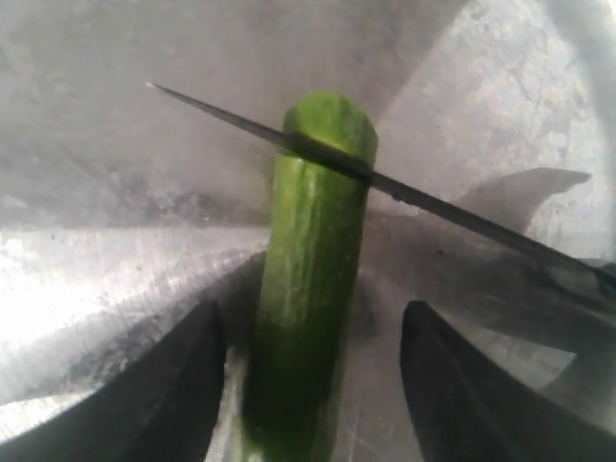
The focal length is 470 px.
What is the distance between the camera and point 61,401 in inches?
4.36

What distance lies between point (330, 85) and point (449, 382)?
0.08 metres

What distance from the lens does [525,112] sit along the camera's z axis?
0.15 meters

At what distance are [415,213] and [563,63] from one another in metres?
0.07

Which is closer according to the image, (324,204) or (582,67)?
(324,204)

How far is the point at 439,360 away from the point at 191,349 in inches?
1.87

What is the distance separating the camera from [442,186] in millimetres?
139

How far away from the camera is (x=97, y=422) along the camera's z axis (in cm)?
6.8

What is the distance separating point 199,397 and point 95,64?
0.08 meters

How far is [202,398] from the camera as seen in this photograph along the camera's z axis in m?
0.10

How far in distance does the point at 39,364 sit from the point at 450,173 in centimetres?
11.7

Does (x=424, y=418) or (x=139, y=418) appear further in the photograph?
(x=424, y=418)

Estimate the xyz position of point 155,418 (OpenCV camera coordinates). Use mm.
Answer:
(-22, 31, 71)

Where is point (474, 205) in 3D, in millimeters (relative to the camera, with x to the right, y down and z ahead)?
(50, -1, 142)

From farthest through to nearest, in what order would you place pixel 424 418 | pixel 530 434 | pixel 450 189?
1. pixel 450 189
2. pixel 424 418
3. pixel 530 434

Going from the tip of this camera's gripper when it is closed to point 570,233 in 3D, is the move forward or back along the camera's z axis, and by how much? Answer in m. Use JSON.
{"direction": "forward", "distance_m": 0.030}

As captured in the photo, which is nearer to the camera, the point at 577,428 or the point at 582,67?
the point at 577,428

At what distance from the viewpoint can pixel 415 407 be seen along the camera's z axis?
0.350ft

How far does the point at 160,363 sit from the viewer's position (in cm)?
8.7

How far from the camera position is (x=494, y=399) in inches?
2.95

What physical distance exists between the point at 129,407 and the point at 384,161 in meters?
0.09

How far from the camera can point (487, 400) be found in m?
0.07

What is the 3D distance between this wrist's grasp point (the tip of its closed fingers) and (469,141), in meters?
0.07

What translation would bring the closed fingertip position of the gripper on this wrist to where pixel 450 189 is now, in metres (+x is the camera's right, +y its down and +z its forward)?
(0.041, -0.038, 0.020)

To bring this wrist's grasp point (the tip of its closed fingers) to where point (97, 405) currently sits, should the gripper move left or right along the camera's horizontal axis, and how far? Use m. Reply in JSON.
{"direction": "left", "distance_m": 0.034}

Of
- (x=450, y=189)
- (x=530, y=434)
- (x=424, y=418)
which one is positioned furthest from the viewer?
(x=450, y=189)

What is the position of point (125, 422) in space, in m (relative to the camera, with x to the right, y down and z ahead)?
(-0.026, 0.030, 0.068)
